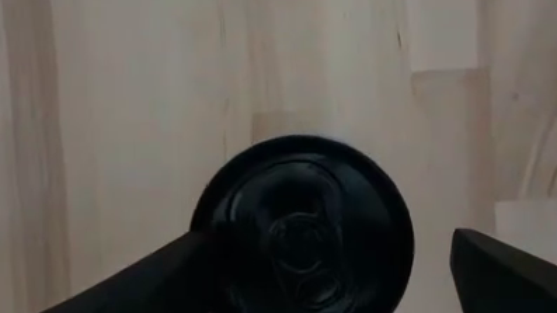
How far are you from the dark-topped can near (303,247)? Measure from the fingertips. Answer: 1.0 cm
